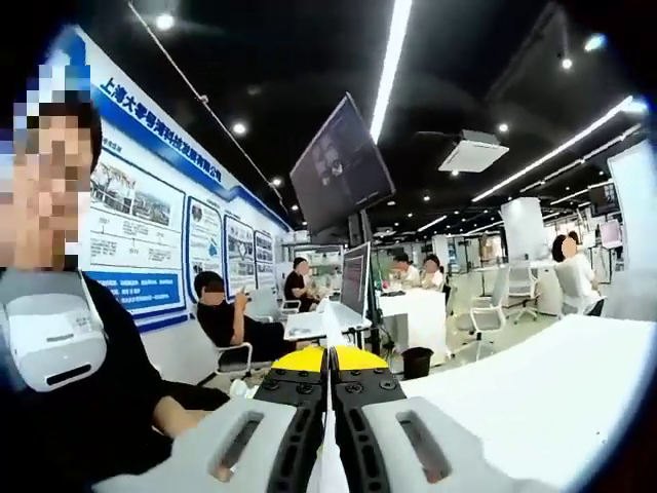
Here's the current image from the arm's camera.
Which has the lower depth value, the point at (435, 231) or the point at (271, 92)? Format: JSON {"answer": "point at (271, 92)"}
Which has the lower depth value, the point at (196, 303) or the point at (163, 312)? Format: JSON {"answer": "point at (163, 312)"}
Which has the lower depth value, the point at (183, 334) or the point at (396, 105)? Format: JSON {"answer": "point at (183, 334)"}
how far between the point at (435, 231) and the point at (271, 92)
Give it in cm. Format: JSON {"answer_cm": 494}
